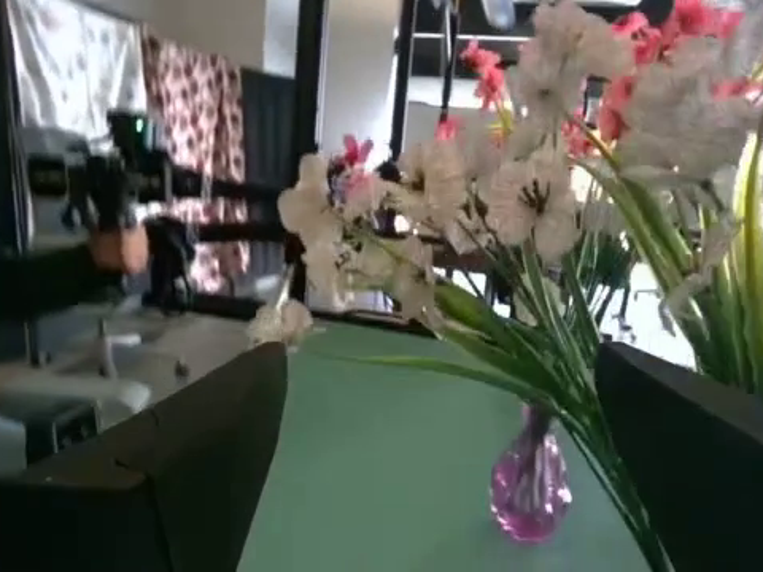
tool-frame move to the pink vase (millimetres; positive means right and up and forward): [88, -238, 219]
